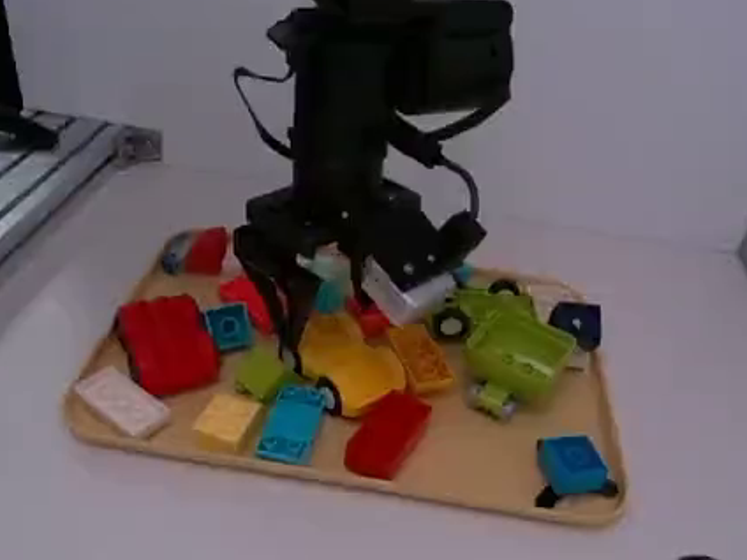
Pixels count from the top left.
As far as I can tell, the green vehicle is 49.7 centimetres from the camera.
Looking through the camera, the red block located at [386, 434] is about 44.7 centimetres away.
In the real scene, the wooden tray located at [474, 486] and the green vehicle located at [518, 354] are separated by 10.6 centimetres, point to point.
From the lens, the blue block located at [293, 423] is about 45.1 centimetres away.
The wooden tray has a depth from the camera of 44.8 centimetres.
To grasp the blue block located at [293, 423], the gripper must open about 3.6 centimetres.
